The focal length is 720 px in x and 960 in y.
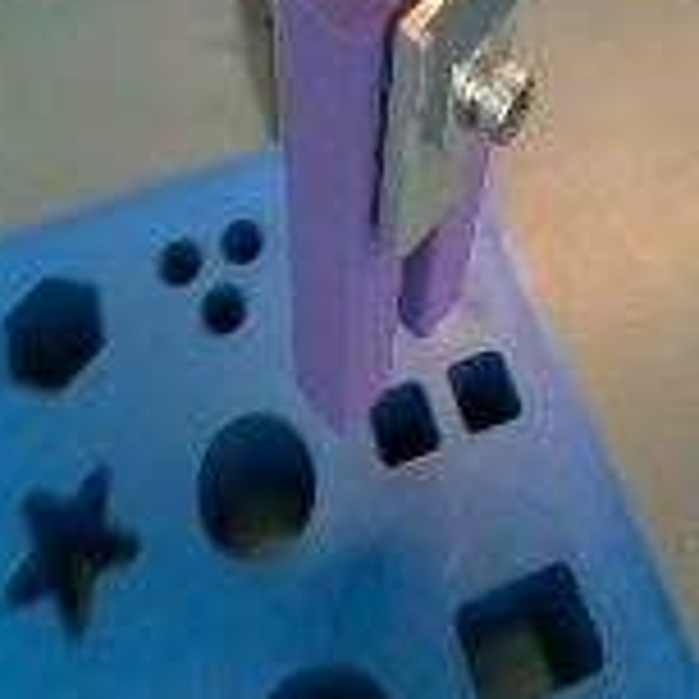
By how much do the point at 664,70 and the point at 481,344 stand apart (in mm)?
217

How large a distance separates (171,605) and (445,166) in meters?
0.153

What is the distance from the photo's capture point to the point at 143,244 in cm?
29.5

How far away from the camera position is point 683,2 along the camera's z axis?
0.431 m

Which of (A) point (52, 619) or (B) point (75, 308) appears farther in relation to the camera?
(B) point (75, 308)

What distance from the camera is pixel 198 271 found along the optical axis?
30.5 cm

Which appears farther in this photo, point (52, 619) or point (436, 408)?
point (436, 408)

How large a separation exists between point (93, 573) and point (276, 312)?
0.102 metres

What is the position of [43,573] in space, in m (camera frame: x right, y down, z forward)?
(-0.108, 0.059, 0.251)

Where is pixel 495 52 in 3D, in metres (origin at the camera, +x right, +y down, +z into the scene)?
(0.023, -0.035, 0.112)

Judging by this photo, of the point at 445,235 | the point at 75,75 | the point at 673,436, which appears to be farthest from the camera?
the point at 75,75

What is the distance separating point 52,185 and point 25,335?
0.331 feet

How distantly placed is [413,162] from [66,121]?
31.7 cm

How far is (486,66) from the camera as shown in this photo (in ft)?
0.367

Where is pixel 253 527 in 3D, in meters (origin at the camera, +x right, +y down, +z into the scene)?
(-0.040, 0.055, 0.297)

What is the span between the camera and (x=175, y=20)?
42.0 cm

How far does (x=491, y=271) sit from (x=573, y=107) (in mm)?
145

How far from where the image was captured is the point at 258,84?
397mm

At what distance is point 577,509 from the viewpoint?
25.3cm

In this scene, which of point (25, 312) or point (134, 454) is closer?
point (134, 454)

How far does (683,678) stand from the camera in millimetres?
231

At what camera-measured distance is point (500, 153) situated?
0.382 metres

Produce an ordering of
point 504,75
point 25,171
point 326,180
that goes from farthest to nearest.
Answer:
point 25,171 → point 326,180 → point 504,75
